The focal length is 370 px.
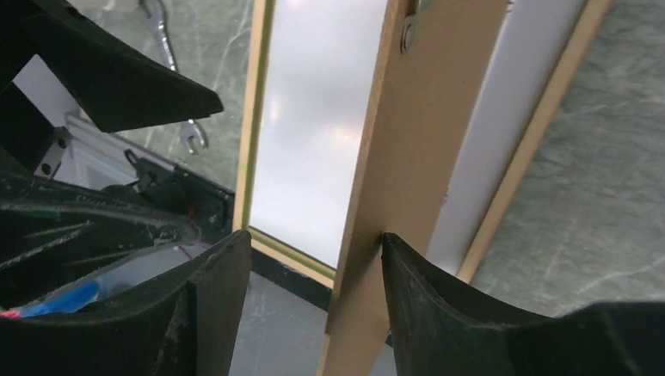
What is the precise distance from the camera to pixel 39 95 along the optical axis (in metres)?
0.650

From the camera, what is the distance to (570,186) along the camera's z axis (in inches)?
14.41

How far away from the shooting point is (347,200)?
49.0cm

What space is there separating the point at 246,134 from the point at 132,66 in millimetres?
315

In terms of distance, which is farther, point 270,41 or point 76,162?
point 76,162

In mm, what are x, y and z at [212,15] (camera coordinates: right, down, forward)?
(-157, -224, 483)

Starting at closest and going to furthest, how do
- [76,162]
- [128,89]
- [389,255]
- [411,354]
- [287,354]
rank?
[411,354]
[389,255]
[128,89]
[287,354]
[76,162]

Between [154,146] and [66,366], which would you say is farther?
[154,146]

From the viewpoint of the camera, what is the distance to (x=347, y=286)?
0.136m

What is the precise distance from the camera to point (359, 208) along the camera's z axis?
0.391 feet

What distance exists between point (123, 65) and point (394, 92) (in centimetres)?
14.8

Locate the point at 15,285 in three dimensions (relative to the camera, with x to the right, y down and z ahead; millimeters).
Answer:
(-126, 38, 145)

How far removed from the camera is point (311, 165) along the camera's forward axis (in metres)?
0.493

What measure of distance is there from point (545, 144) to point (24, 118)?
0.404m

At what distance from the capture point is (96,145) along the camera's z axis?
70.0 cm

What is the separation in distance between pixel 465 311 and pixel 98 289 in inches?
41.62

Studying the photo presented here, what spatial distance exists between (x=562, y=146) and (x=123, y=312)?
0.393 metres

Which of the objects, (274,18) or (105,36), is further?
(274,18)

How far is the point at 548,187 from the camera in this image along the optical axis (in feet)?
1.232

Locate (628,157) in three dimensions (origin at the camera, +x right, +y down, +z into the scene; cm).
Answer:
(26.8, -2.8, 33.6)

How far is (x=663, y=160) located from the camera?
0.326m

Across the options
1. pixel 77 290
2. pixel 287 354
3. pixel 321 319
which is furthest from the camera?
pixel 77 290

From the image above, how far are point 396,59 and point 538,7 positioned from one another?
299mm
